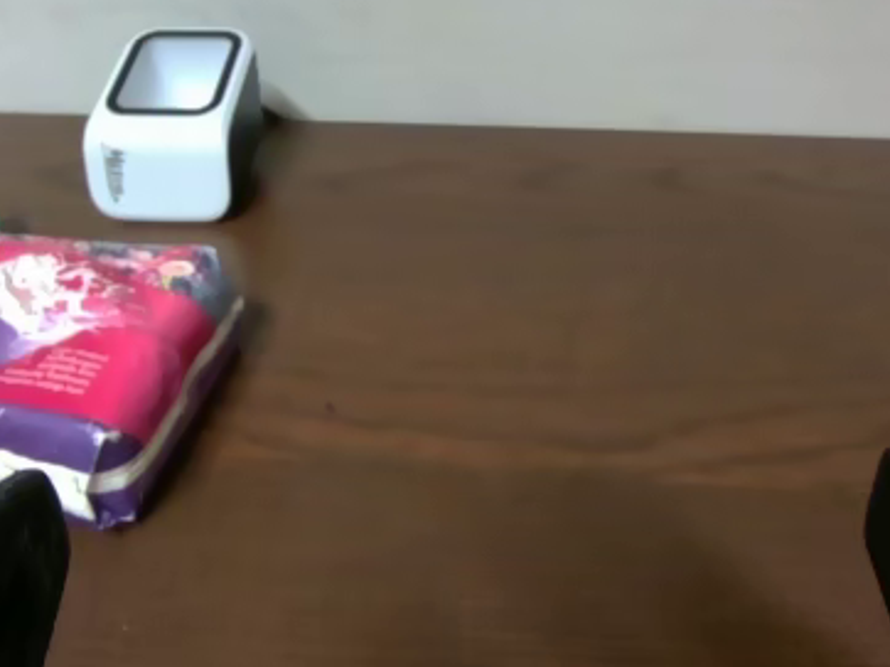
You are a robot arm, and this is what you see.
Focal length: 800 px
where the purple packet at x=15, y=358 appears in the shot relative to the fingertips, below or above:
Above.
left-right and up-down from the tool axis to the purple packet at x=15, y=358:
16 centimetres to the left, then 9 centimetres down.
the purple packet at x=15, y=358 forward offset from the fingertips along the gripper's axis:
17 centimetres.
